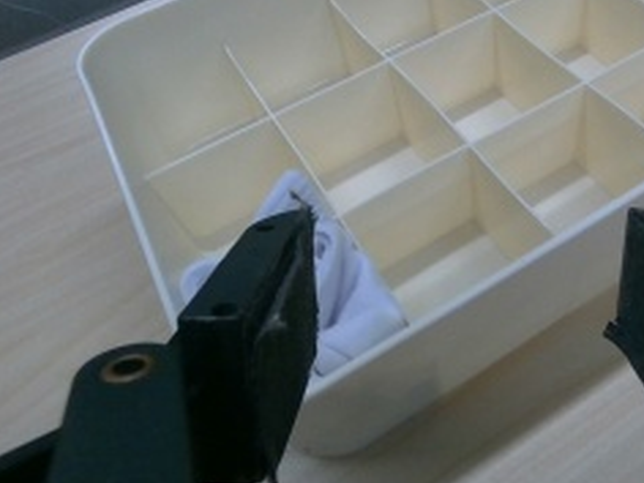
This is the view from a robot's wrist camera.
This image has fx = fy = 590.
Query: What's the range from the camera to the crumpled white cloth @ [342, 293]? Tell me briefly.
Result: Estimated at 19.8 cm.
Query: What's the range from the camera to pixel [252, 282]? Tell me briefly.
Result: Estimated at 8.0 cm.
Query: What's the range from the camera to pixel [432, 42]? Tell me briefly.
Result: Estimated at 25.9 cm.
Query: What's the range from the camera to pixel [571, 110]? Tell me briefly.
Result: Estimated at 23.1 cm.
Query: What's the range from the camera to pixel [282, 55]? Tell me briefly.
Result: Estimated at 30.7 cm.
Query: What's the range from the camera to pixel [489, 197]? Tell me briefly.
Result: Estimated at 22.6 cm.
